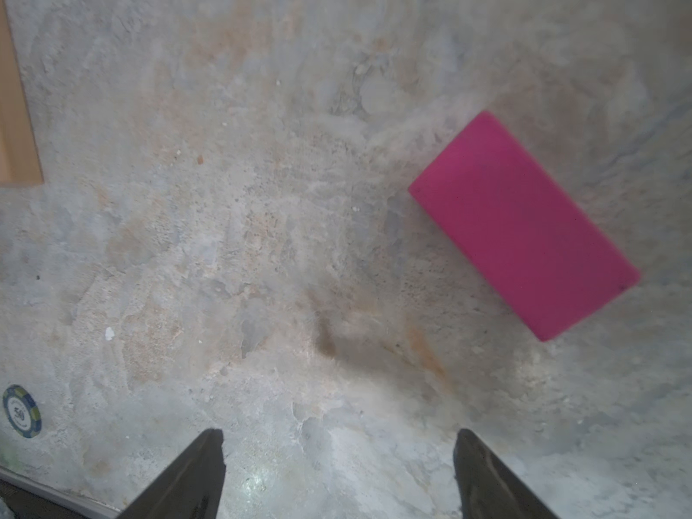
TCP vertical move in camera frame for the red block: up
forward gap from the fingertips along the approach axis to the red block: 1.8cm
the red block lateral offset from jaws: right by 5.4cm
